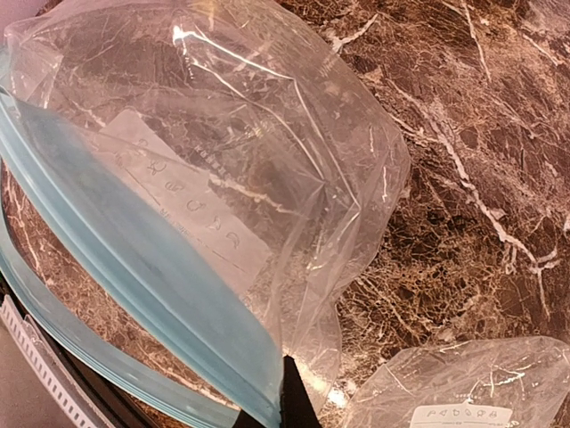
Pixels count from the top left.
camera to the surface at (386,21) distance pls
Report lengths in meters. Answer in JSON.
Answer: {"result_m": 0.205}
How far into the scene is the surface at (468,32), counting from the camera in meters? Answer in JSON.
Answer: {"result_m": 0.190}
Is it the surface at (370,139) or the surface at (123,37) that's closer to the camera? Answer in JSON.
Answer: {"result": "surface at (370,139)"}
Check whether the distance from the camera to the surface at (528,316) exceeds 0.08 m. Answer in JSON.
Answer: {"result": true}
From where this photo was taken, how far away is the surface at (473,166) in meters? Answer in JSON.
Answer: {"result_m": 0.189}
